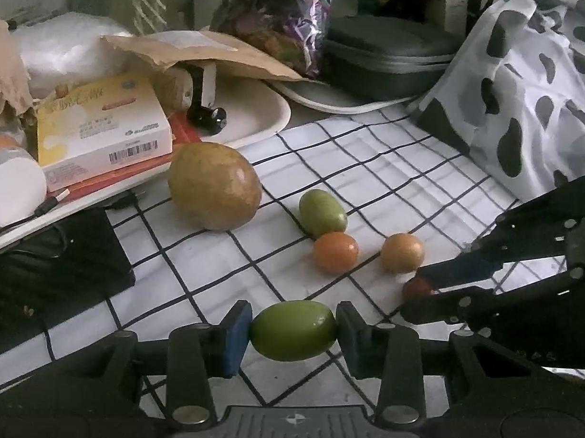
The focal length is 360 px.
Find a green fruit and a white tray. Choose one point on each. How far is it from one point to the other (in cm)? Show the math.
Green fruit: pixel (296, 329), depth ≈ 13.8 cm
White tray: pixel (255, 109), depth ≈ 33.1 cm
Gap across the image ≈ 16.0 cm
Depth gap = 33.1 − 13.8 = 19.3 cm
Straight-line distance = √(gap across the image² + depth gap²) = √(16.0² + 19.3²) = 25.1 cm
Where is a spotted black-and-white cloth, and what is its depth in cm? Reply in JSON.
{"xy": [529, 96], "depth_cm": 31.3}
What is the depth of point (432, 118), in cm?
36.9
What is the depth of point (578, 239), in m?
0.14
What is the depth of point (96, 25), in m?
0.28
